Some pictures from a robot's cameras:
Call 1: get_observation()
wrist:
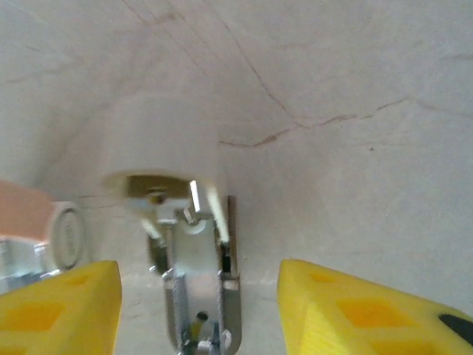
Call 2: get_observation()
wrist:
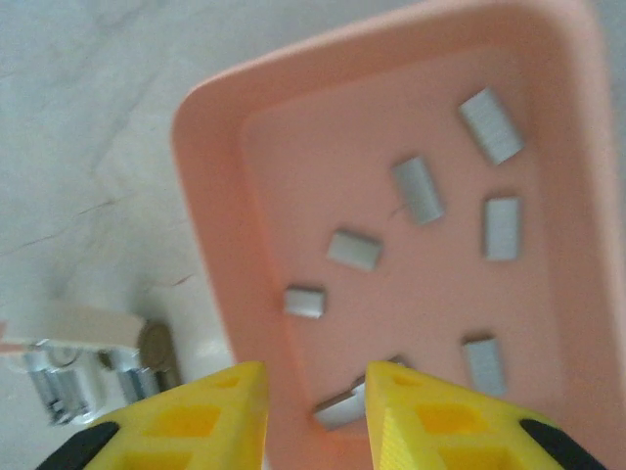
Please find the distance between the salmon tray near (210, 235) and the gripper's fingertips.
The salmon tray near (210, 235) is 0.075m away.

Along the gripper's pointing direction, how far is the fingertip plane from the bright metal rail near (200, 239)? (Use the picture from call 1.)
Approx. 0.018m.

